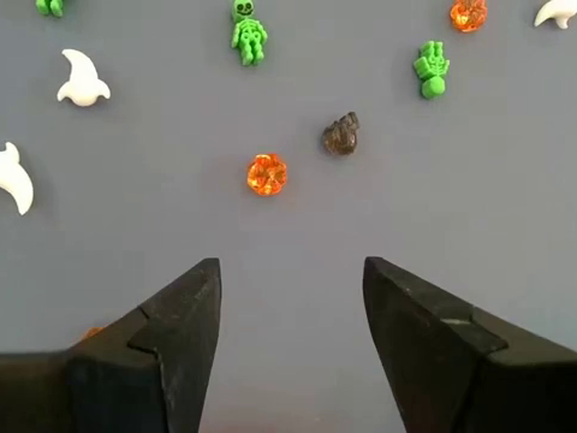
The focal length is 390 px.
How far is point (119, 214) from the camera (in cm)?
20.3
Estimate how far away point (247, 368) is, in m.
0.218
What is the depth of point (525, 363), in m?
0.055
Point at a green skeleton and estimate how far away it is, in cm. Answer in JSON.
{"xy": [250, 35], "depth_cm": 21.4}
